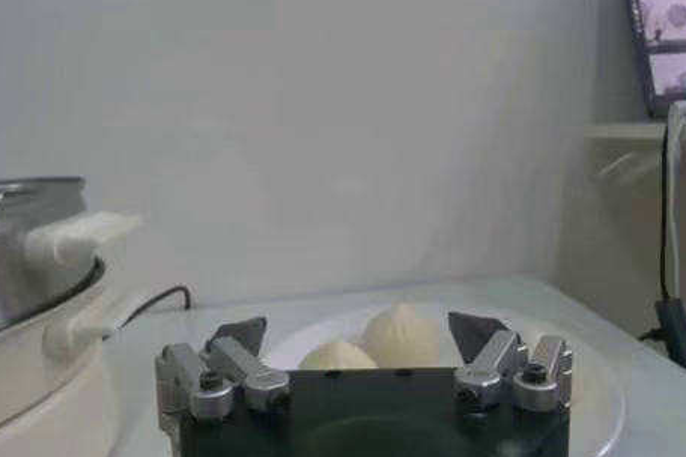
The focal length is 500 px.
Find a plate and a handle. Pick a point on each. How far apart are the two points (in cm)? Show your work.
Plate: pixel (599, 409), depth ≈ 38.7 cm
Handle: pixel (63, 242), depth ≈ 30.6 cm
Offset in the image plane ≈ 39.8 cm
Depth offset = 38.7 - 30.6 = 8.1 cm
Distance = √(offset in the image plane² + depth offset²) = √(39.8² + 8.1²) = 40.6 cm
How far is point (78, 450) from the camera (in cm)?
33.6
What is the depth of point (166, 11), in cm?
65.6
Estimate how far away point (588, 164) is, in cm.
78.3
